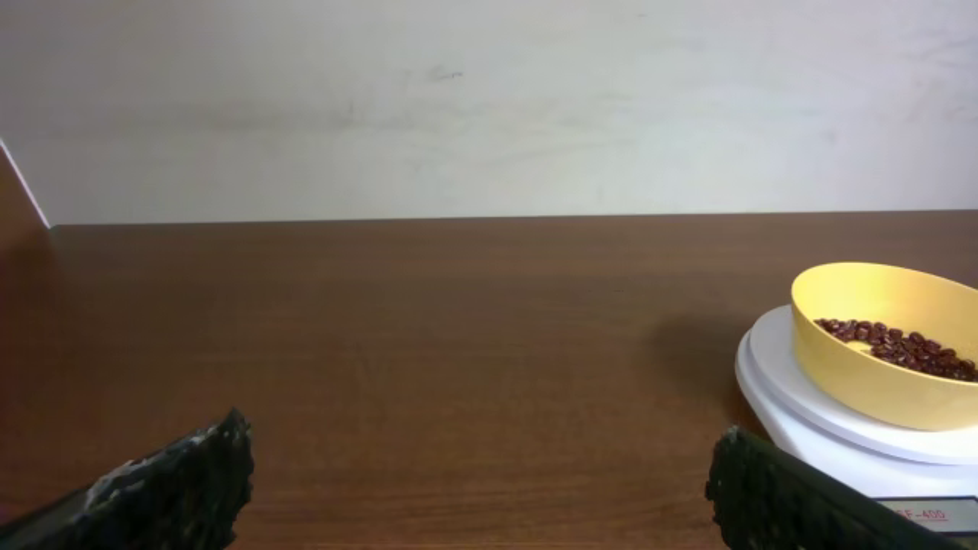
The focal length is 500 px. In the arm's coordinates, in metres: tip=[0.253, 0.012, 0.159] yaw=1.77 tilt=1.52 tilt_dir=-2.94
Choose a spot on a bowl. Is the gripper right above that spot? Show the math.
Bowl: at (897, 297)
Going straight down, the gripper lands: below the picture
Gap right in the picture: about 0.266 m
Gap up in the picture: about 0.209 m
Picture right, in the arm's axes = (cos(yaw), sin(yaw)) = (cos(1.77), sin(1.77)) = (-0.198, 0.980)
Picture up, in the arm's axes = (-sin(yaw), cos(yaw)) = (-0.980, -0.198)
Move = gap right * picture right + gap up * picture up = 0.266 * (-0.198, 0.980) + 0.209 * (-0.980, -0.198) = (-0.257, 0.219) m
Goal = tip + move = (0.253, 0.012) + (-0.257, 0.219) = (-0.004, 0.231) m
Length of the move = sqrt((-0.257)^2 + 0.219^2) = 0.338 m
Lined up (within 0.02 m)? 0.338 >= 0.02, so no
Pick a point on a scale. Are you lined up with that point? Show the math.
Scale: at (908, 466)
Going straight down, the gripper lands: below the picture
Gap right in the picture: about 0.219 m
Gap up in the picture: about 0.112 m
Picture right, in the arm's axes = (cos(yaw), sin(yaw)) = (cos(1.77), sin(1.77)) = (-0.198, 0.980)
Picture up, in the arm's axes = (-sin(yaw), cos(yaw)) = (-0.980, -0.198)
Move = gap right * picture right + gap up * picture up = 0.219 * (-0.198, 0.980) + 0.112 * (-0.980, -0.198) = (-0.153, 0.192) m
Goal = tip + move = (0.253, 0.012) + (-0.153, 0.192) = (0.100, 0.204) m
Length of the move = sqrt((-0.153)^2 + 0.192^2) = 0.246 m
Lined up (within 0.02 m)? 0.246 >= 0.02, so no
